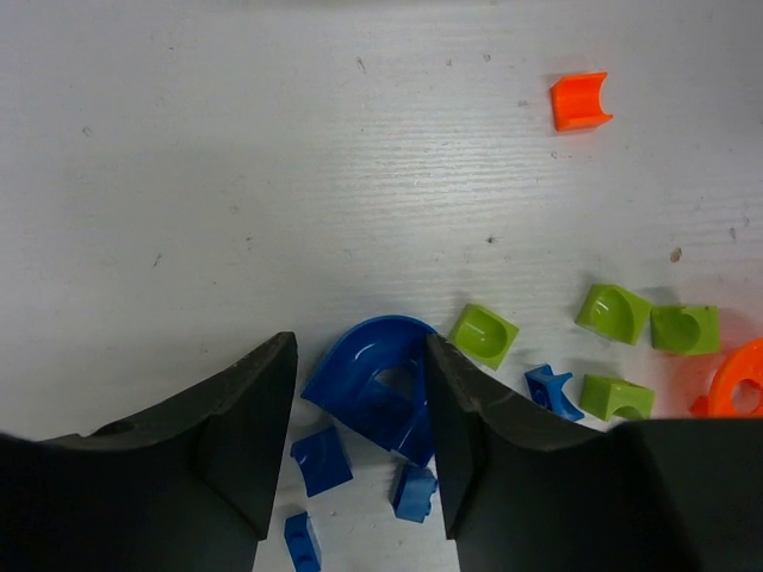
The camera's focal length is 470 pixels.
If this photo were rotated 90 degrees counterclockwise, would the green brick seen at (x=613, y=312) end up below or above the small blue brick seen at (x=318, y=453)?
Above
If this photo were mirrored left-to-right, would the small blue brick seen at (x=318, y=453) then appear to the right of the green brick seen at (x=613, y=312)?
Yes
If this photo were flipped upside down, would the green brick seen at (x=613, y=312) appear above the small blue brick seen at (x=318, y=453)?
No
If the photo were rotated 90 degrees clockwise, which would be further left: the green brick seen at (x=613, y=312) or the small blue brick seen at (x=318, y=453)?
The small blue brick
